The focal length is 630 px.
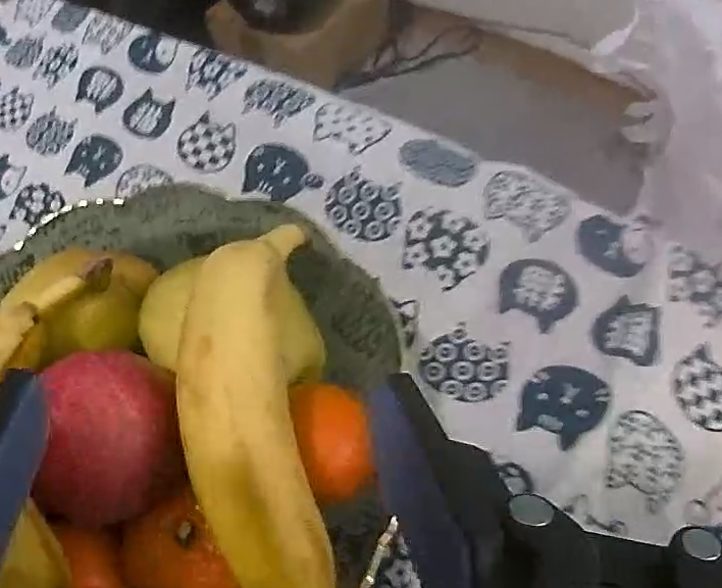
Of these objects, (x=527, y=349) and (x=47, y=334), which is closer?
(x=47, y=334)

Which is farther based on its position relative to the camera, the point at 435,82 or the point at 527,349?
the point at 435,82

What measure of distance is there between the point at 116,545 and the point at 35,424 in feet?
0.45

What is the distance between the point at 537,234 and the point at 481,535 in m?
0.23

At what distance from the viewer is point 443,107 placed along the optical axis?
854mm

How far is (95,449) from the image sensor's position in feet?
0.62

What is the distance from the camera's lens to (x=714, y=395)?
25.3 centimetres

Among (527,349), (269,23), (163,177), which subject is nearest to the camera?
(527,349)

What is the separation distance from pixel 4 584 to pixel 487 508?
0.13 meters

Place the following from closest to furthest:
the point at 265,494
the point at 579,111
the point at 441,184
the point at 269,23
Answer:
the point at 265,494
the point at 441,184
the point at 269,23
the point at 579,111

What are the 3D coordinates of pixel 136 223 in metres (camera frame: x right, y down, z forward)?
(-0.109, -0.034, 0.290)

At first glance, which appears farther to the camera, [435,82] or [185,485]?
[435,82]

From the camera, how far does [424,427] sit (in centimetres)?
10.2

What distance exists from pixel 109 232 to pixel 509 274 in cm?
19.4

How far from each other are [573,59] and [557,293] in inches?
26.54

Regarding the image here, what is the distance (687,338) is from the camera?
0.855ft

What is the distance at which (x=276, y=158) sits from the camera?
0.34m

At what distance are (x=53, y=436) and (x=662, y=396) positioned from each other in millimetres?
241

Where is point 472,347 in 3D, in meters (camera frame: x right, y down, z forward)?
(0.051, 0.024, 0.282)

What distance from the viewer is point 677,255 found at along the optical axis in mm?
275

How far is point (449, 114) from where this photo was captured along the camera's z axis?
849 millimetres

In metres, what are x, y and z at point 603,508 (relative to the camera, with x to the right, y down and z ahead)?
(0.101, 0.086, 0.231)

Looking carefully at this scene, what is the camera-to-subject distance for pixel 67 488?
0.618 ft
